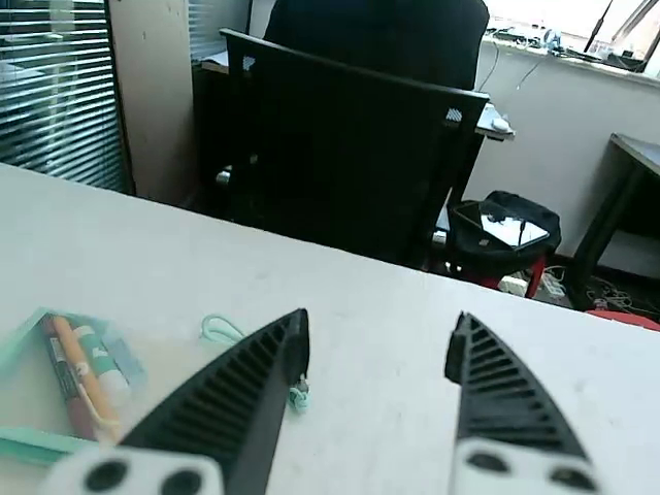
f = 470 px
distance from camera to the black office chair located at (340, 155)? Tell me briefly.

Roughly 87 cm.

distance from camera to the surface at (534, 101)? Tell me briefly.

Roughly 193 cm.

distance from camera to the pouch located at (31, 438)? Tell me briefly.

Roughly 32 cm.

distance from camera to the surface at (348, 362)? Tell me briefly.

Roughly 46 cm.

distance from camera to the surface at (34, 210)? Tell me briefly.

Roughly 59 cm.

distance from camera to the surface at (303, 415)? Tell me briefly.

Roughly 40 cm.

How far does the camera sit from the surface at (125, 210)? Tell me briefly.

Roughly 63 cm.

